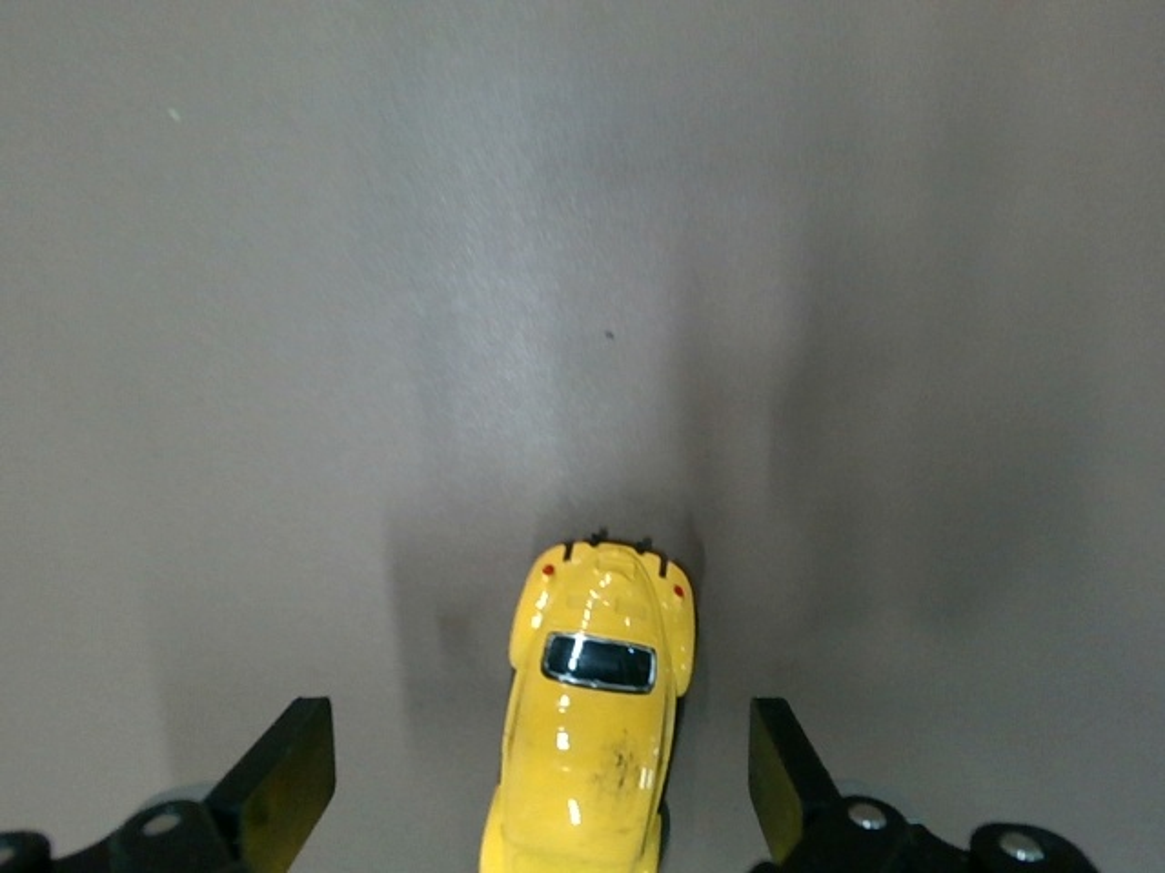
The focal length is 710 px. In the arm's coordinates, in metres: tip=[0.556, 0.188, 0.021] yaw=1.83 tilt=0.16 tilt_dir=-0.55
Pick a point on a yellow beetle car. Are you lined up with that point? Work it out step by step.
Yellow beetle car: pixel (605, 619)
Where the gripper would land: (543, 710)
Gap right in the picture ≈ 0.015 m
Gap up in the picture ≈ 0.022 m
Picture right, in the arm's axes = (cos(yaw), sin(yaw)) = (cos(1.83), sin(1.83)) = (-0.256, 0.967)
Picture up, in the arm's axes = (-sin(yaw), cos(yaw)) = (-0.967, -0.256)
Move = gap right × picture right + gap up × picture up = 0.015 × (-0.256, 0.967) + 0.022 × (-0.967, -0.256) = (-0.025, 0.009) m
Target = tip + move = (0.556, 0.188) + (-0.025, 0.009) = (0.531, 0.197) m
Length of the move = √((-0.025)² + 0.009²) = 0.027 m
Lined up (within 0.02 m)? 0.027 ≥ 0.02, so no
